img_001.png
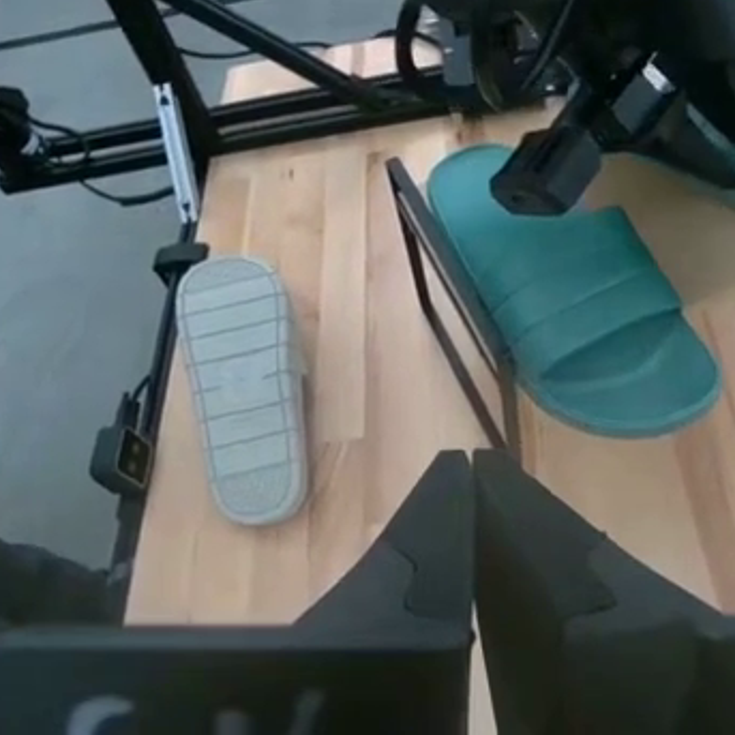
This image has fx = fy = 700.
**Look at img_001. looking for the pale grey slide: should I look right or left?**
left

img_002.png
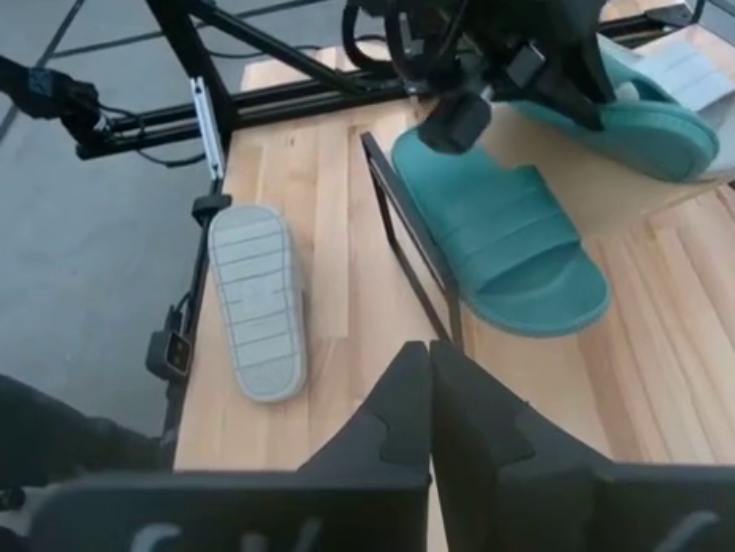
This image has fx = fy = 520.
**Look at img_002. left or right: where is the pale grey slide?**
left

